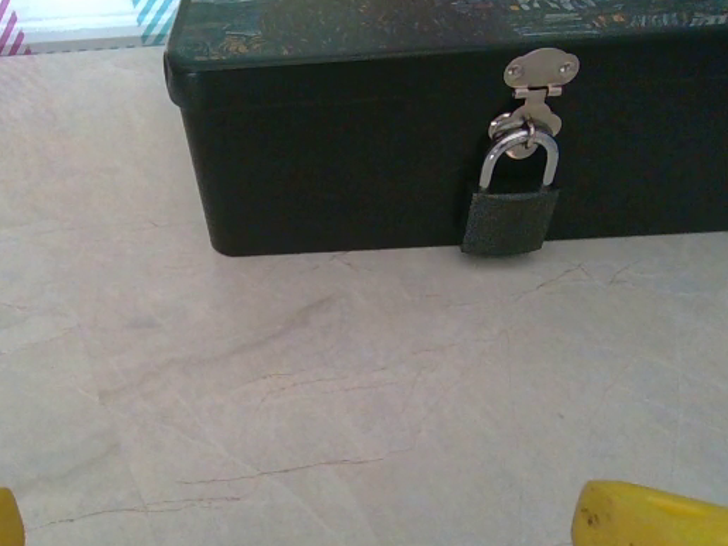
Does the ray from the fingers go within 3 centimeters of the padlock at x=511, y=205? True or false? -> false
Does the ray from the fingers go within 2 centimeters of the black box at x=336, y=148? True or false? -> false
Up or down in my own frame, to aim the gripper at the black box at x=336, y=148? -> up
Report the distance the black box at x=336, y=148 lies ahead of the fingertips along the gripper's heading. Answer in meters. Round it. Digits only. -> 0.13
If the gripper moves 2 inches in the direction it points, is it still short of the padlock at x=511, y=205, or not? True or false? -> true
